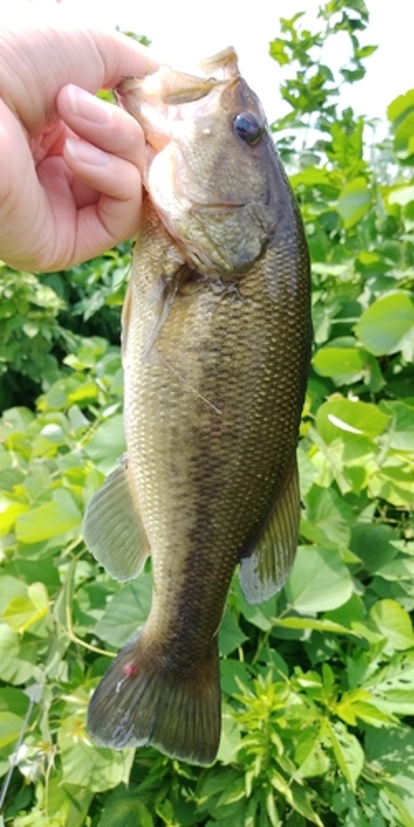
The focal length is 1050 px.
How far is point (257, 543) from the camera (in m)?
0.451
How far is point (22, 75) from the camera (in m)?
0.398
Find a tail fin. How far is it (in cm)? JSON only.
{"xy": [159, 703], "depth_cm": 45.6}
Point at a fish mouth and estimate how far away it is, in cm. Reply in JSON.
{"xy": [176, 95], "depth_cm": 43.6}
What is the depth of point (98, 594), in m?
0.593
